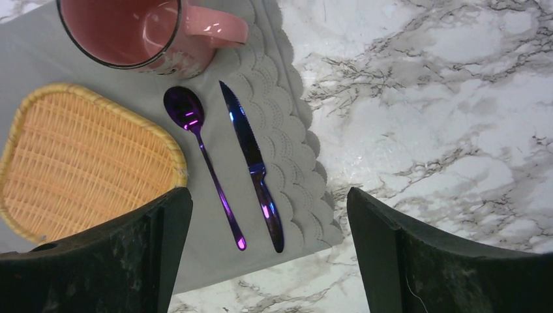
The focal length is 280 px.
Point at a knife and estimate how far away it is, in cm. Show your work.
Location: (244, 134)
Edge pixels: (229, 88), (283, 248)
Span in pixels = √((283 - 229)² + (248 - 88)²) = 169 px
True span ≈ 20.3 cm
Distance = focal length × true span / span in pixels = 280 × 20.3 / 169 = 33.6 cm
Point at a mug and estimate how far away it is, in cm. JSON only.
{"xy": [158, 37], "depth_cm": 30.1}
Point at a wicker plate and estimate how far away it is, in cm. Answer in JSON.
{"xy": [92, 161], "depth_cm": 33.2}
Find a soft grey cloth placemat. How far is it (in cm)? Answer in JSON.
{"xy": [43, 60], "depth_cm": 31.5}
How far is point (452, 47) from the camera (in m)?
0.309
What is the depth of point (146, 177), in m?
0.331
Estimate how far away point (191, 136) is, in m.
0.329
